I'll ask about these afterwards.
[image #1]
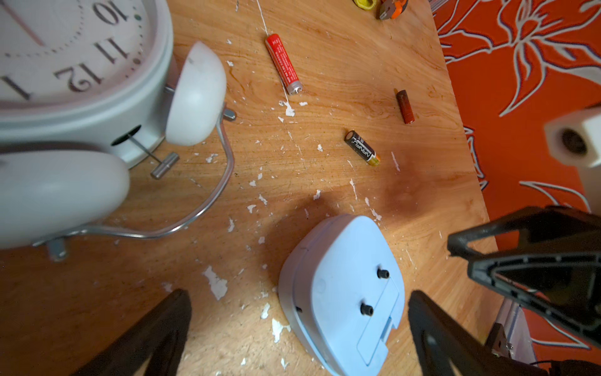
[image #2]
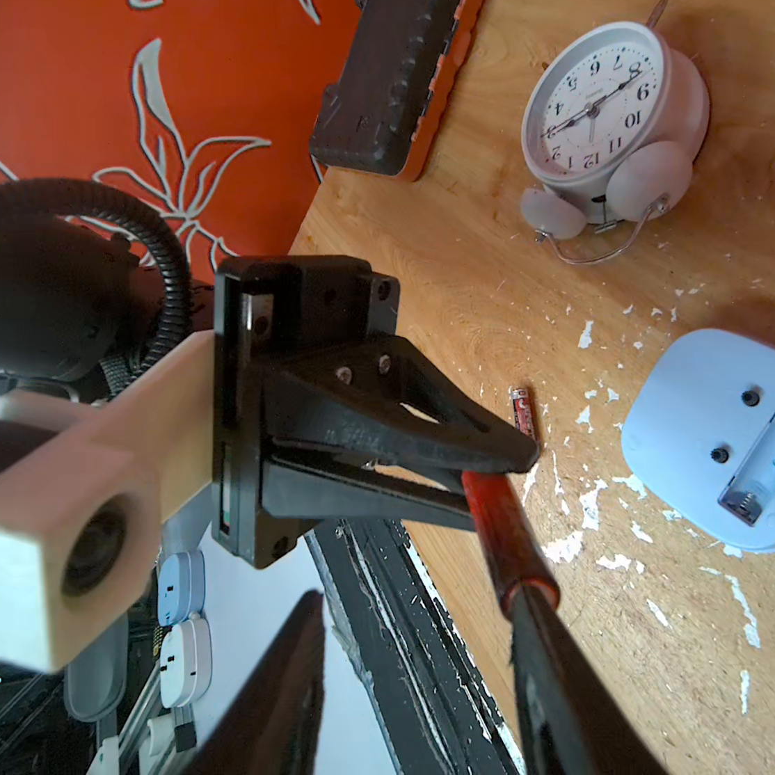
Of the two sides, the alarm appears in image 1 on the left.
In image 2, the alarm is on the right.
